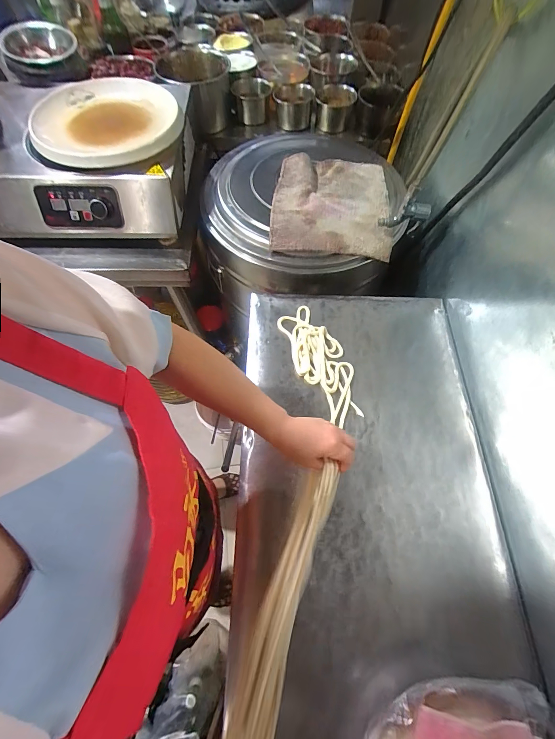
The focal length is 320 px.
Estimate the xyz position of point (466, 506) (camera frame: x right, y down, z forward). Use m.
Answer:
(0.286, 0.207, 0.478)

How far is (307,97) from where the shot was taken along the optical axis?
2.900 feet

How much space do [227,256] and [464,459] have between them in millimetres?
611

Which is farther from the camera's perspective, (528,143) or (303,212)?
(303,212)

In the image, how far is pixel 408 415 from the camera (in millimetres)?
544

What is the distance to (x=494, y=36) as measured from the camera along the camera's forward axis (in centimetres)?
46.5

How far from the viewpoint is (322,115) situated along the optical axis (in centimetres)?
90.3

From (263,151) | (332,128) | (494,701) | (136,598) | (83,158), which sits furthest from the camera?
(332,128)

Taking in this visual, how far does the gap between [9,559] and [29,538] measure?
0.061 feet

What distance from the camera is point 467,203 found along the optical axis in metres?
0.590

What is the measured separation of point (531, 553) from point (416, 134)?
0.933 metres

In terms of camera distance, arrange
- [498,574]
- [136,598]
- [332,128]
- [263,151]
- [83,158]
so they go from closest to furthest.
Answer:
[136,598], [498,574], [83,158], [263,151], [332,128]

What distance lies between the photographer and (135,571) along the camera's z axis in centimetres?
20.6

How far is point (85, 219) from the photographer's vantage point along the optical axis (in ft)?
2.141

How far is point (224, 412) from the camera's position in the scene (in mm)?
400

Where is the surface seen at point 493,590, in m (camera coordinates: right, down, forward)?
(0.299, 0.305, 0.436)

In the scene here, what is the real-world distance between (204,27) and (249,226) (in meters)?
0.855

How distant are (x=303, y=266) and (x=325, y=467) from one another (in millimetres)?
412

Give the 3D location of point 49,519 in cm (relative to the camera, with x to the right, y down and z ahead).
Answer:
(-13.7, 9.0, 19.1)

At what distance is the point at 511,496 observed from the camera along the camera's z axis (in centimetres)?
46.9

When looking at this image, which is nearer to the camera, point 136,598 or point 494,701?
point 136,598

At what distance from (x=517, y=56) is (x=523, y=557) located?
2.385ft

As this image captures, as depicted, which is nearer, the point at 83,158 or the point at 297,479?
the point at 297,479
